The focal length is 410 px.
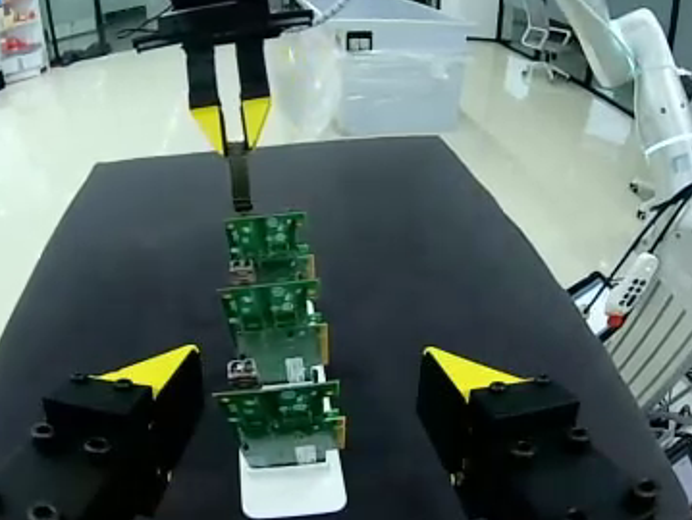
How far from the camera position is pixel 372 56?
2136mm

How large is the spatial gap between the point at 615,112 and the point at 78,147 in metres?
5.00

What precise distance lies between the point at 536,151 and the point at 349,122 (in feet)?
4.33

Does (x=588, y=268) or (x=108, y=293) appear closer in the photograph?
(x=108, y=293)

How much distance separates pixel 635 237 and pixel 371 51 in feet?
6.07

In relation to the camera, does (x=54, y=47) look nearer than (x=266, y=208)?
No

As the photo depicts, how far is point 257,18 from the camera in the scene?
0.25 meters

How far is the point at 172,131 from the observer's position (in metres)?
2.59

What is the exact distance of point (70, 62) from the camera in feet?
14.07

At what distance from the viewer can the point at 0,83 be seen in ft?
12.64

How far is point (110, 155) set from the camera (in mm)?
2335

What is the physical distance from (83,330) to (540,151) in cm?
281.8

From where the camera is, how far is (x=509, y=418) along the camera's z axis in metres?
0.07

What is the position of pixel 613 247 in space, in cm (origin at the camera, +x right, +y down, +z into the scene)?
(136.9, -1.5, 175.1)

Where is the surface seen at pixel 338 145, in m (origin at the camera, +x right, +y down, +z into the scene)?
(-0.014, -0.216, 0.745)

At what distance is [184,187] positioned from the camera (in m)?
0.62

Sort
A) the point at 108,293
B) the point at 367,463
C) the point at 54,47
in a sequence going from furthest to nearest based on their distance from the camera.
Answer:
1. the point at 54,47
2. the point at 108,293
3. the point at 367,463

